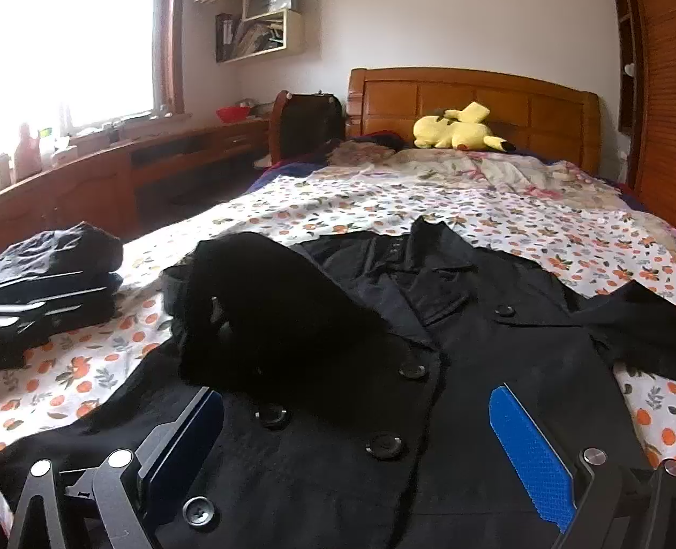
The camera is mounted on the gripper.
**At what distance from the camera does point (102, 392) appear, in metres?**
0.264 metres, roughly.

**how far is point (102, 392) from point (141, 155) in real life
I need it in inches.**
About 48.8 inches, straight-line.

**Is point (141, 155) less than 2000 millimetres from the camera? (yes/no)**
yes

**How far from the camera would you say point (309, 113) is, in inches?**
55.5 inches from the camera.

